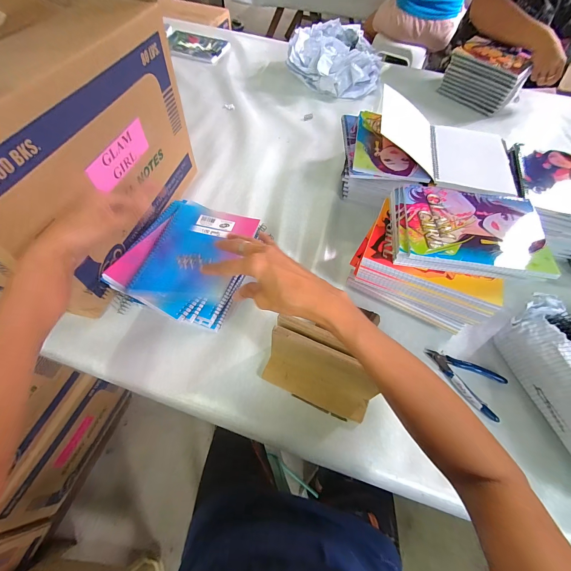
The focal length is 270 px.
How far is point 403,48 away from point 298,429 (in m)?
2.378

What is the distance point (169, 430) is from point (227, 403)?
3.041ft

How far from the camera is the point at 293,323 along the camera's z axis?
35.5 cm

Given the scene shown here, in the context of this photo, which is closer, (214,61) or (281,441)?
(281,441)

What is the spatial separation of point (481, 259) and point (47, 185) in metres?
0.556

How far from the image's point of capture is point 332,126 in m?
0.787

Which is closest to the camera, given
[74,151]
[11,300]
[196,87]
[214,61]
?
[11,300]

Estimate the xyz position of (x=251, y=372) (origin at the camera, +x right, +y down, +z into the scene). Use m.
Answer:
(-0.053, 0.135, 0.423)

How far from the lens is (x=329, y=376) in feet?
1.368

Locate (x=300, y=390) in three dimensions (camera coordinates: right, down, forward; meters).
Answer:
(0.022, 0.159, 0.413)

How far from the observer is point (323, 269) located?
534mm

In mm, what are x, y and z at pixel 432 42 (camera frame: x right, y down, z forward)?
(905, -1495, 1683)

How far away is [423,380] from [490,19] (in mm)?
1250

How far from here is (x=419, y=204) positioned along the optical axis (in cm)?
42.6

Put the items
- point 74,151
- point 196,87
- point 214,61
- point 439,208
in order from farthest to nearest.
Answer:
point 214,61 → point 196,87 → point 439,208 → point 74,151

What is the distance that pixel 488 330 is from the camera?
1.584 feet

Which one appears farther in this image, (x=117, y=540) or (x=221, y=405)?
(x=117, y=540)

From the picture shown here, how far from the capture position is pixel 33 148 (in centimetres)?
29.5

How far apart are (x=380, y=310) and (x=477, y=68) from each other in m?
0.875

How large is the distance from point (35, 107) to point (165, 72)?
0.267m

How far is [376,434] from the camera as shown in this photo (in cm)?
38.6

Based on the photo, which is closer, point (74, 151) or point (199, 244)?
point (74, 151)

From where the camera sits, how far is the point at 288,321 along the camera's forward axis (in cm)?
35.7
